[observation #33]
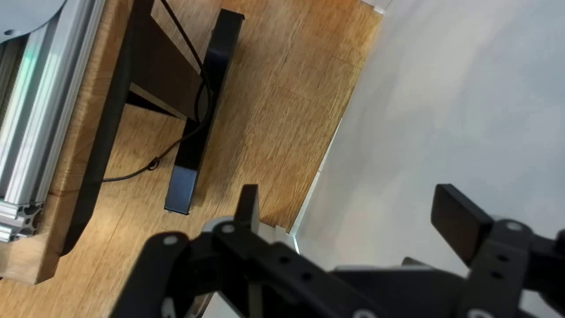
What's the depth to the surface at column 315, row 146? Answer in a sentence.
That's 1141 mm.

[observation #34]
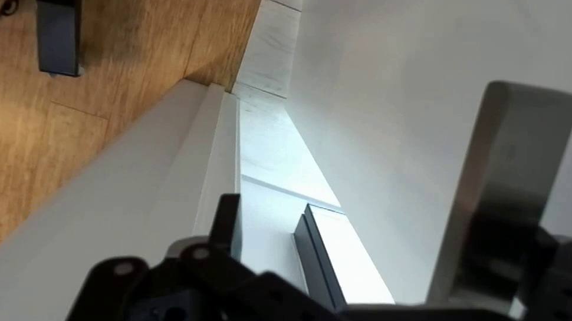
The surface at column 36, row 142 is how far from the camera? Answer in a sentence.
The camera is 1091 mm from the surface at column 36, row 142.

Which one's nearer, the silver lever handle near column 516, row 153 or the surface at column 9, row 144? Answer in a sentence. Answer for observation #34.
That's the silver lever handle near column 516, row 153.

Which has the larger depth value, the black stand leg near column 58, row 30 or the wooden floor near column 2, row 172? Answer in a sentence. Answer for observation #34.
I think the wooden floor.

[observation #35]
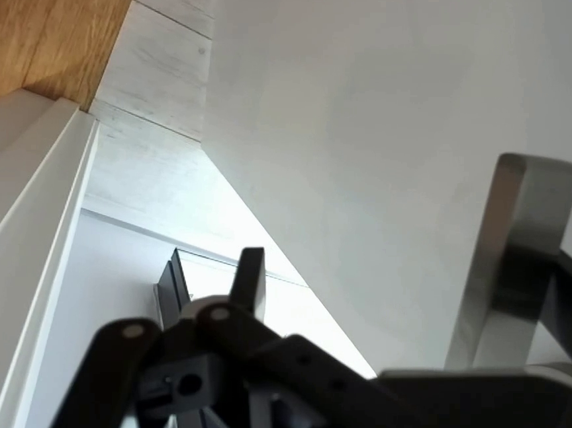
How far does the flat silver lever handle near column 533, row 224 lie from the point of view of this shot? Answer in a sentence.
It's roughly 143 mm from the lens.

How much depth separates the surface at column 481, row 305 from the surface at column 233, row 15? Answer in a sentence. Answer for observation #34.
The surface at column 233, row 15 is farther by 900 mm.

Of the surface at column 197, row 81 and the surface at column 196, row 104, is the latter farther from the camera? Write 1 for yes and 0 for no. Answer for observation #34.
0

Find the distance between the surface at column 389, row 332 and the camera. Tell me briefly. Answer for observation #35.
376 mm from the camera.

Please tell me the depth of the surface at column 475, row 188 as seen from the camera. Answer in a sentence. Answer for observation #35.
That's 286 mm.

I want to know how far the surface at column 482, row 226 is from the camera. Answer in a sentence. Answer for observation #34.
It's roughly 139 mm from the lens.

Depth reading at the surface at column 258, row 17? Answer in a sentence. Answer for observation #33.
I'd say 1142 mm.

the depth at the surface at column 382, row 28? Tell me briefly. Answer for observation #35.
Roughly 384 mm.

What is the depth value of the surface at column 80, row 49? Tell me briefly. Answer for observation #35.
Roughly 972 mm.

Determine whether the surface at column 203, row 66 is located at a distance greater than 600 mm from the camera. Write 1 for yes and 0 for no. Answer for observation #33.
1

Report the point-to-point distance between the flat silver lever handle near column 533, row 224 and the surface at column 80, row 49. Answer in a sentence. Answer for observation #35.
The distance is about 1012 mm.

